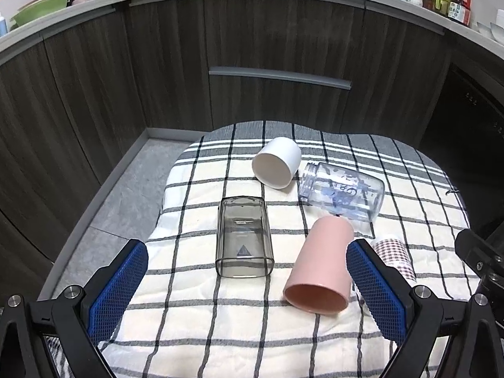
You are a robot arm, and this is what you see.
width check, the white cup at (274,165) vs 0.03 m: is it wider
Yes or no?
Yes
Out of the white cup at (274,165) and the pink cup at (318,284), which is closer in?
The pink cup
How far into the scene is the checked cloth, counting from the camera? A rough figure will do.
0.22 m
